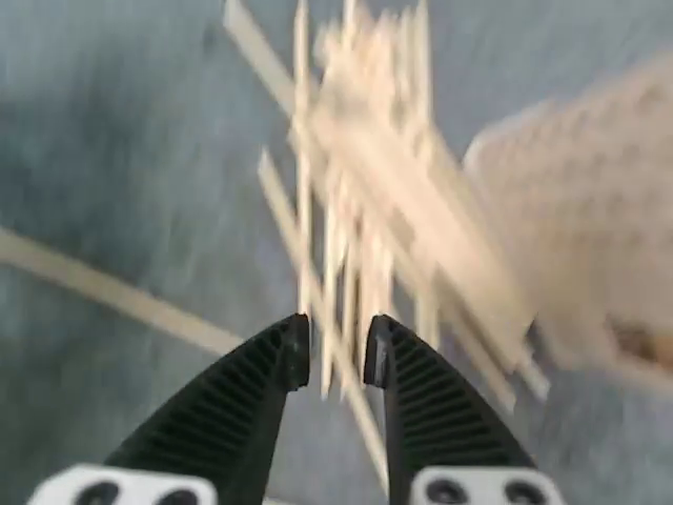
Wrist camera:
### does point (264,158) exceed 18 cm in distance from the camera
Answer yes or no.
Yes

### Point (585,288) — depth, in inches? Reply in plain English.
Seen from the camera, point (585,288) lies at a depth of 8.3 in.

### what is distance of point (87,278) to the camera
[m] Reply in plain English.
Point (87,278) sits 0.231 m from the camera.

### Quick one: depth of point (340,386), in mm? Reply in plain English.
Seen from the camera, point (340,386) lies at a depth of 252 mm.

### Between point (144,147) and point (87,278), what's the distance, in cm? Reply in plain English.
The distance of point (144,147) from point (87,278) is about 6.9 cm.

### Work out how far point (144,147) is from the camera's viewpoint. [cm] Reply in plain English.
Looking through the camera, point (144,147) is about 23.5 cm away.

